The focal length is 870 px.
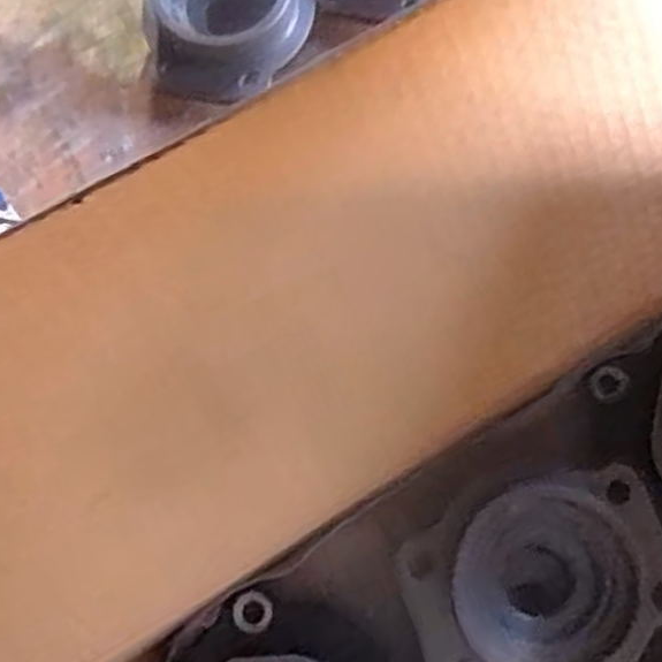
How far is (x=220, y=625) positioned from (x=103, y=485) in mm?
209

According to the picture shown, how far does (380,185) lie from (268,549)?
12.4cm

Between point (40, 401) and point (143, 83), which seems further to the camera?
point (143, 83)

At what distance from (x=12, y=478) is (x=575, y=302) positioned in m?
0.183

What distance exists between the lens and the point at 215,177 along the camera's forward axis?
0.744 feet

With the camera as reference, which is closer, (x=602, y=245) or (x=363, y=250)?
(x=363, y=250)

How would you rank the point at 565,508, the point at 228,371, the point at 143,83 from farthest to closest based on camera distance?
the point at 143,83 → the point at 565,508 → the point at 228,371

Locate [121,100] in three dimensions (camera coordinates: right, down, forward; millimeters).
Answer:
(-135, -149, 563)

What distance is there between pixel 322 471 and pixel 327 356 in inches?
1.60

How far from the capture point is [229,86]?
1.737ft

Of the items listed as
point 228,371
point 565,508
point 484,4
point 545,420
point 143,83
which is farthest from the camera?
point 143,83

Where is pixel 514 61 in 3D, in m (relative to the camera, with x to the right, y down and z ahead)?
(0.051, -0.076, 0.239)

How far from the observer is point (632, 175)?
0.272 metres

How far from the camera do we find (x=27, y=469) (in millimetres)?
251

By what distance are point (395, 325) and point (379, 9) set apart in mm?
343

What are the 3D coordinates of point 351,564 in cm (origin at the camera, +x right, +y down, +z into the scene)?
(1.1, 12.2, 46.2)

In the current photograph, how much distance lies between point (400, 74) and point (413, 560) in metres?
0.251

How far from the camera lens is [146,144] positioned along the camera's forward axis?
0.558 metres

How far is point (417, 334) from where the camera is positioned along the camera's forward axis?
27.1 centimetres

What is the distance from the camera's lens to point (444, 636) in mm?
395

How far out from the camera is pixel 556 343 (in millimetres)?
296

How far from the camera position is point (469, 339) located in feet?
0.914
